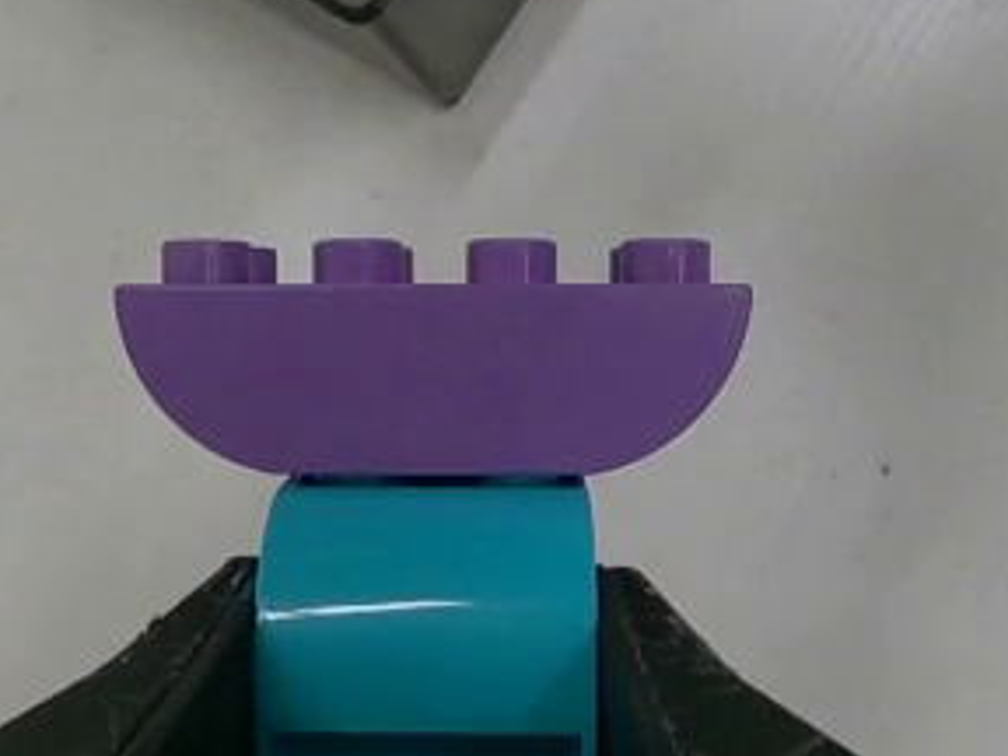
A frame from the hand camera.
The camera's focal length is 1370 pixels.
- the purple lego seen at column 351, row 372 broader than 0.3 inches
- Yes
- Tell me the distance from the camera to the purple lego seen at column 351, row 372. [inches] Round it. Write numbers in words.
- Five inches
